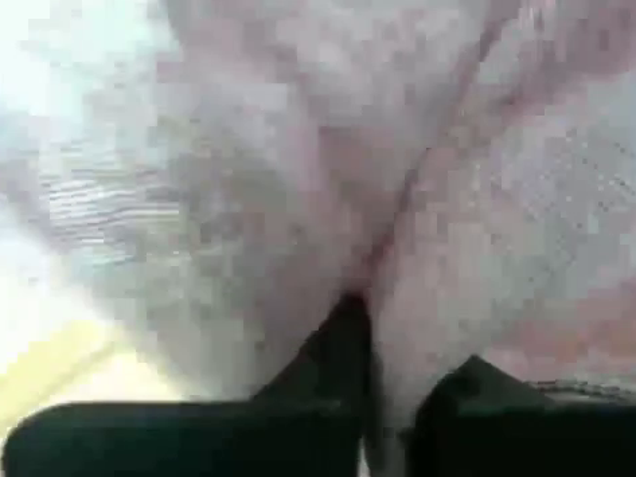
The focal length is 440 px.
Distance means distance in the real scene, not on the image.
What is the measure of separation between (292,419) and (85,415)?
16mm

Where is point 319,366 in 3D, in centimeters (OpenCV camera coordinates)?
(0.0, 2.0, 6.8)

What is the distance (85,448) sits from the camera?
3.5 cm

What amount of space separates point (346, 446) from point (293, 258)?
77 millimetres

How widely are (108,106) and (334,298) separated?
2.78 inches

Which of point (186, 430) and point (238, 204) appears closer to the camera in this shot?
point (186, 430)

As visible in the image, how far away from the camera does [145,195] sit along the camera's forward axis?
0.106m

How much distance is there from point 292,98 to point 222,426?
0.082 m

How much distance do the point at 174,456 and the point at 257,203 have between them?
0.250 ft

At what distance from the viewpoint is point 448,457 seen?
57 mm

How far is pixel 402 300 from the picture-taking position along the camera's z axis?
9.5cm

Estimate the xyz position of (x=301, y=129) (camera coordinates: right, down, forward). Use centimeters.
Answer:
(-0.4, -2.6, 10.3)

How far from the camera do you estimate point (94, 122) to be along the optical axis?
103 millimetres

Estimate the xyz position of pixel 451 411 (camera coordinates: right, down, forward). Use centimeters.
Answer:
(1.8, 2.3, 5.6)

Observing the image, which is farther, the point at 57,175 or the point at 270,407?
the point at 57,175

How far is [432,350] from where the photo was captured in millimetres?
73

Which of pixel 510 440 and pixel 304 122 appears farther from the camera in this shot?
pixel 304 122

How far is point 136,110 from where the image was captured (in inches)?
4.04

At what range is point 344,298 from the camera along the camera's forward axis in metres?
0.110

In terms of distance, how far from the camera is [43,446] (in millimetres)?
35
